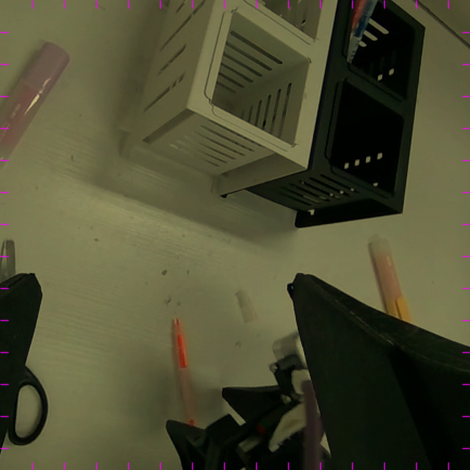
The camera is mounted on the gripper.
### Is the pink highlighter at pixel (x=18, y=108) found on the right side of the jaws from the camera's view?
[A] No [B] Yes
A

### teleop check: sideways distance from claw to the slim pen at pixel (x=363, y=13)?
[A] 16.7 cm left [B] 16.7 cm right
B

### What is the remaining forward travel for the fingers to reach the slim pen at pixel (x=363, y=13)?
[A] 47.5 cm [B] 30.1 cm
B

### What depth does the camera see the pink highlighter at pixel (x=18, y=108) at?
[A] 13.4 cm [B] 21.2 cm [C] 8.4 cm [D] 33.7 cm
D

